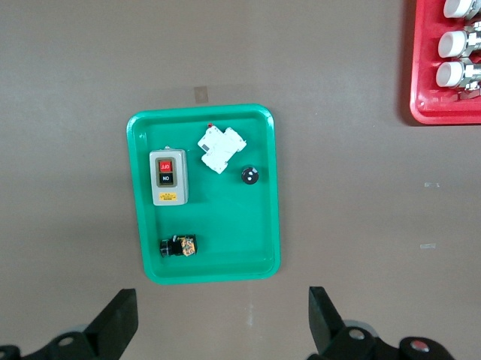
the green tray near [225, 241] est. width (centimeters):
26.1
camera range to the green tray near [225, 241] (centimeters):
57.9
